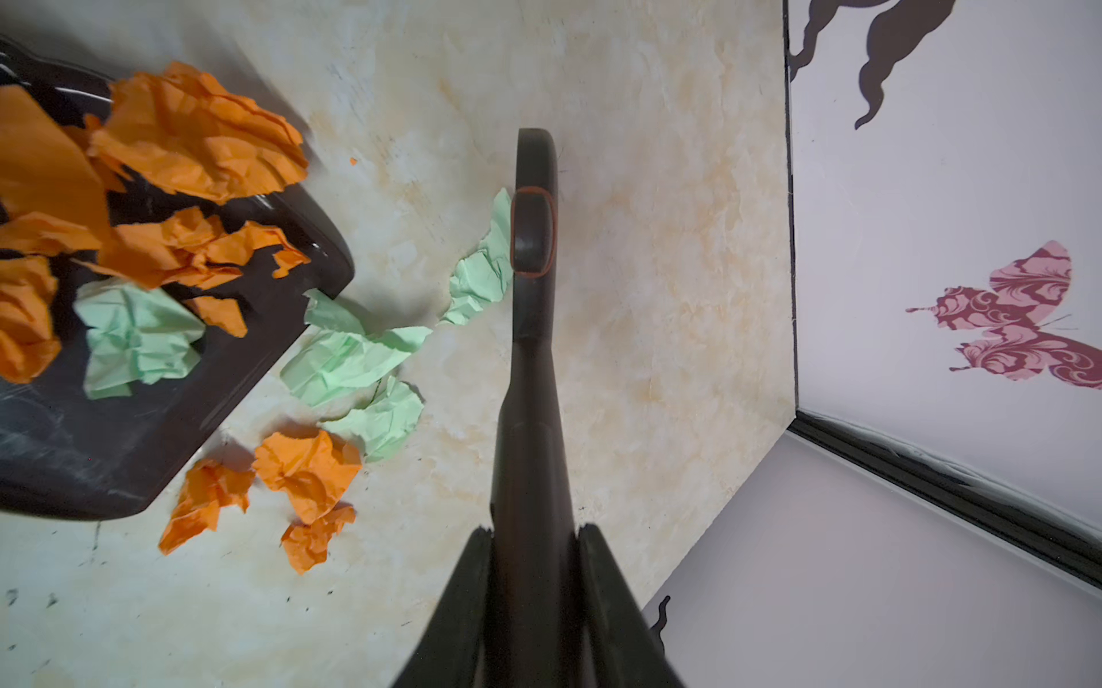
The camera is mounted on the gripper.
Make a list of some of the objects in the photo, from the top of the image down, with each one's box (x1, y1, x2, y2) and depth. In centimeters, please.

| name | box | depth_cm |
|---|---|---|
| crumpled orange paper | [91, 62, 308, 204] | 15.0 |
| crumpled orange paper | [63, 114, 131, 193] | 15.2 |
| crumpled light green paper | [442, 189, 513, 325] | 27.2 |
| crumpled orange paper | [82, 206, 309, 290] | 16.9 |
| crumpled light green paper | [73, 278, 205, 400] | 17.0 |
| crumpled light green paper | [280, 290, 432, 406] | 22.1 |
| crumpled orange paper | [184, 296, 247, 338] | 19.1 |
| crumpled light green paper | [319, 377, 424, 462] | 26.0 |
| crumpled orange paper | [253, 430, 361, 525] | 23.8 |
| crumpled orange paper | [159, 459, 254, 555] | 20.3 |
| crumpled orange paper | [281, 506, 355, 574] | 24.2 |

